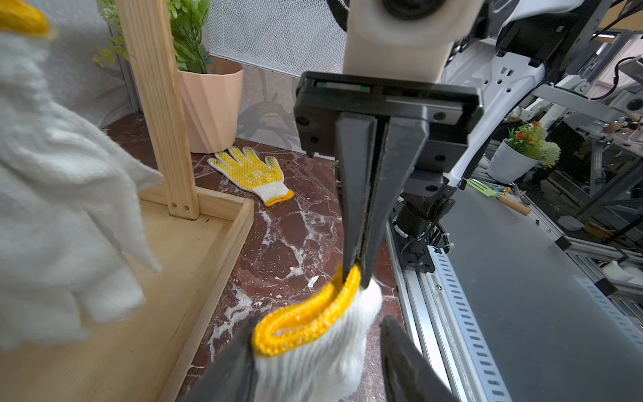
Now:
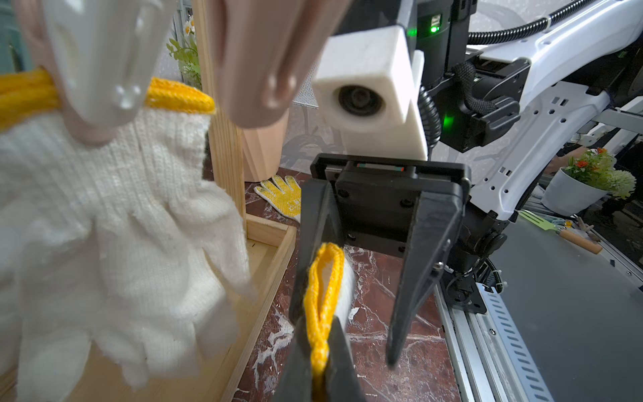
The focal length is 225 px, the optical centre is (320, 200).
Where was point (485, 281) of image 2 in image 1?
[437, 244]
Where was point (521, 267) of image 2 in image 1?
[466, 229]
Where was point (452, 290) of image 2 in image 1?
[406, 253]
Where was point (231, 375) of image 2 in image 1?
[181, 353]
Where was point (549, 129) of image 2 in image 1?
[496, 99]
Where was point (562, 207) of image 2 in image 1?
[503, 175]
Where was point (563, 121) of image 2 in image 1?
[508, 90]
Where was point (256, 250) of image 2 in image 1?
[210, 225]
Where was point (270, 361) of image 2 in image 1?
[227, 335]
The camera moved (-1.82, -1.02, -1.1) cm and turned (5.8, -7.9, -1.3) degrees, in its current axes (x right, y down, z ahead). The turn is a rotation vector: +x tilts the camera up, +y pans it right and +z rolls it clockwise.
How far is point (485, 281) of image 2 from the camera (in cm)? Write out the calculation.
In image 1: (437, 244)
Lens distortion: small
Corrected for the turn = (437, 244) rotated by (-5.8, 7.9, 1.3) degrees = (482, 277)
Disparity in y = 277 - 281 = -4 px, too small to triangulate
Depth by eye ≈ 47.2 cm
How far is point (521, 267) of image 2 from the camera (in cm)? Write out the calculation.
In image 1: (466, 229)
Lens distortion: small
Corrected for the turn = (466, 229) rotated by (-5.8, 7.9, 1.3) degrees = (517, 261)
Disparity in y = 261 - 267 = -6 px, too small to triangulate
Depth by eye ≈ 52.3 cm
